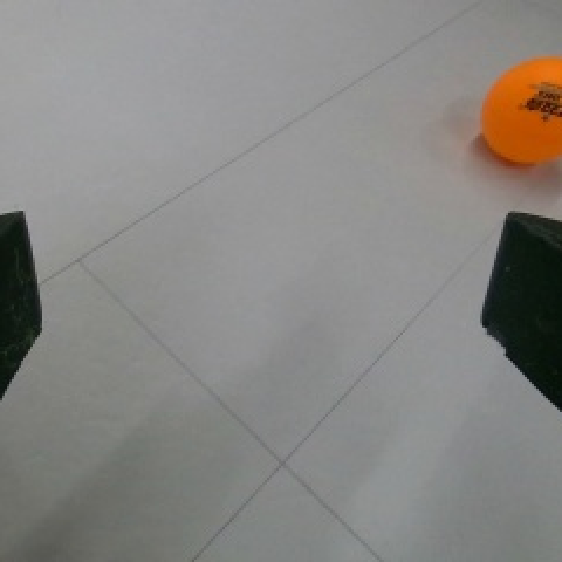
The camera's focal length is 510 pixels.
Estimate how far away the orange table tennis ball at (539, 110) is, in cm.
19.8
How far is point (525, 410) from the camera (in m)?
0.15
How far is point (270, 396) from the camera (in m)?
0.15
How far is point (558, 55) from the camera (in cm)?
26.8
